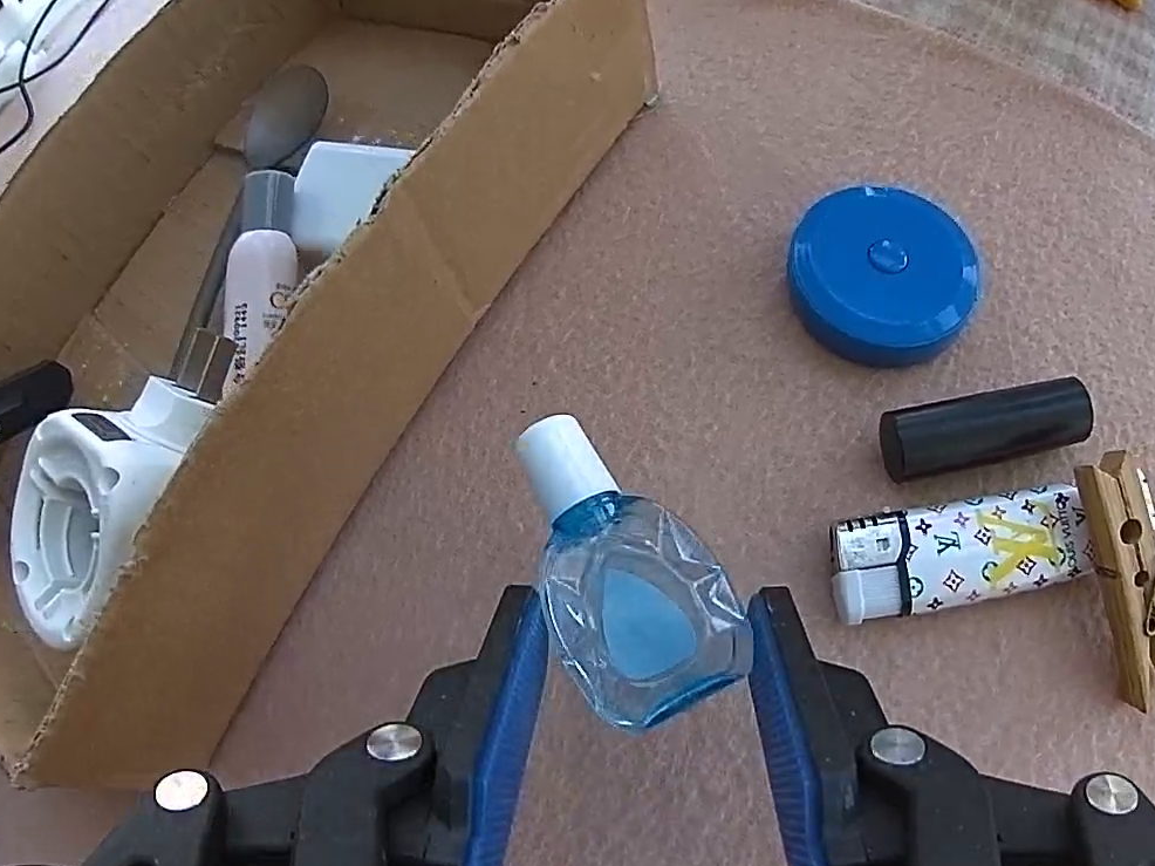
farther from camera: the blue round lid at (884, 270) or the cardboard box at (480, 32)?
cardboard box
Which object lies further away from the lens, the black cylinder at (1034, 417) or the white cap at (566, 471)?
black cylinder
